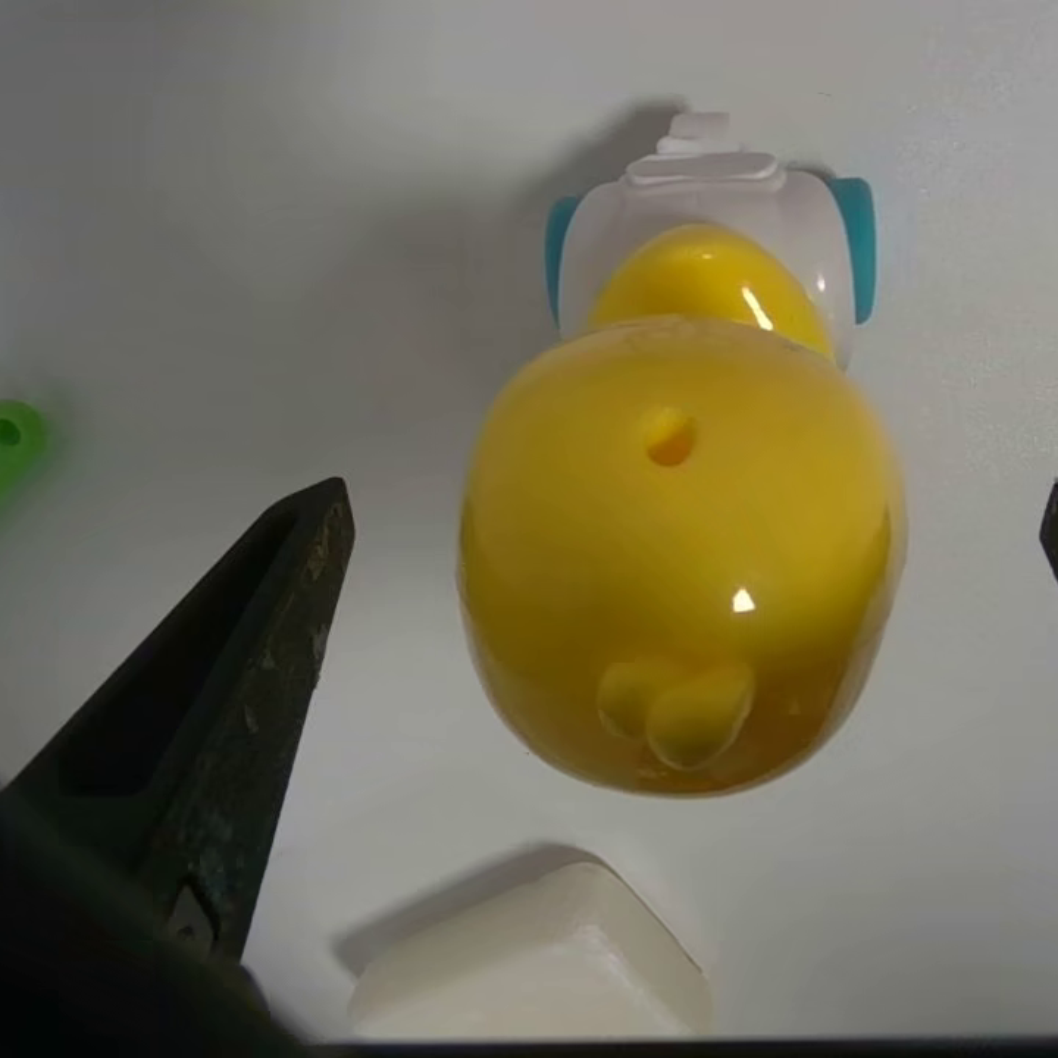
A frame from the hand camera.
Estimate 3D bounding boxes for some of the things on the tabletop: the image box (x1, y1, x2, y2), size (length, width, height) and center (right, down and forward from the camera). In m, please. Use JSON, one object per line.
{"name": "yellow duck toy", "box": [458, 223, 905, 795], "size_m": [0.040, 0.040, 0.127], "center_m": [0.025, -0.019, 0.129]}

